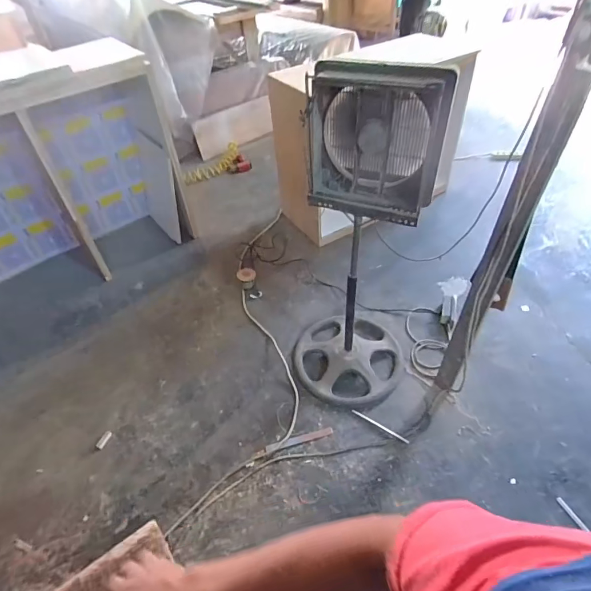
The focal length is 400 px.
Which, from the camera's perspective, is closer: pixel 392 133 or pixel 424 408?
pixel 392 133

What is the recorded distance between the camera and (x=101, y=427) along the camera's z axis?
1.63m

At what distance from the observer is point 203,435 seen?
1.57 m

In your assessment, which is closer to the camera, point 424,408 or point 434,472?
point 434,472

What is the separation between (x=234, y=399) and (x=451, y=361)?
2.894 feet

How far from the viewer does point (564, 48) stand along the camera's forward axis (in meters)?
0.72

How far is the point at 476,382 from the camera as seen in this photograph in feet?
5.11

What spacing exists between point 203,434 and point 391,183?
1164 millimetres

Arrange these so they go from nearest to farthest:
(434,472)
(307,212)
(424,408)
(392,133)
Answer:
(392,133), (434,472), (424,408), (307,212)

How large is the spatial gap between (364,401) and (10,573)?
4.480ft

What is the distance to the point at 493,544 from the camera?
243 mm

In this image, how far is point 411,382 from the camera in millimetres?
1666

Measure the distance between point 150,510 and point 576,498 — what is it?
4.768 ft

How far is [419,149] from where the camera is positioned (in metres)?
1.10

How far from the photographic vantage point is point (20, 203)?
0.23 meters

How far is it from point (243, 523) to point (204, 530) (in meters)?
0.13

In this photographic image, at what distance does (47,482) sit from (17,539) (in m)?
0.19

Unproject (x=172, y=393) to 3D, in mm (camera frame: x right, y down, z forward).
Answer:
(-534, 425, 1719)

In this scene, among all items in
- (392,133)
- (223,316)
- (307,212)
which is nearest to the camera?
(392,133)

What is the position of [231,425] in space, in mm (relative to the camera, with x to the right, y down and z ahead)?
(-255, 520, 1588)

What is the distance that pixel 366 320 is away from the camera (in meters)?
1.83

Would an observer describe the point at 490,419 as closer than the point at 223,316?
Yes

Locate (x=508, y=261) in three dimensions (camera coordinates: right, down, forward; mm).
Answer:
(603, -96, 1123)
